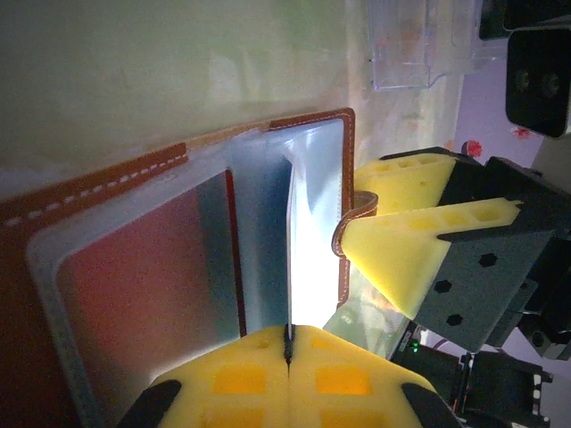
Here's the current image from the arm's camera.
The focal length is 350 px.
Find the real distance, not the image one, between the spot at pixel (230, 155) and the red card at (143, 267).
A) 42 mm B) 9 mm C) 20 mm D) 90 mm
A
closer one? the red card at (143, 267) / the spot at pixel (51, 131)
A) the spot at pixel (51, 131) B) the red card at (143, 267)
A
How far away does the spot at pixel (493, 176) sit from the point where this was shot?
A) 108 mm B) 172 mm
B
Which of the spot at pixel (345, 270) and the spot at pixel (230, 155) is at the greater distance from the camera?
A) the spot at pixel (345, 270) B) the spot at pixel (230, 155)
A
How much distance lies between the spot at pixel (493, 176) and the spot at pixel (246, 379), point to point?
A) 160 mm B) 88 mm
A
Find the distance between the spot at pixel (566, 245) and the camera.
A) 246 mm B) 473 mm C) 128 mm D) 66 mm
C
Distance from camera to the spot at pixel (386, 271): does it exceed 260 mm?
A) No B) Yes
A
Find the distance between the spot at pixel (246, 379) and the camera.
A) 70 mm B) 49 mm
A
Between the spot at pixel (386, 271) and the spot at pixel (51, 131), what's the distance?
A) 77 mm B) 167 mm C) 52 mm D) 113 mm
D
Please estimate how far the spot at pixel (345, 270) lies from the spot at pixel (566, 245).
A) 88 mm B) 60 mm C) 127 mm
A
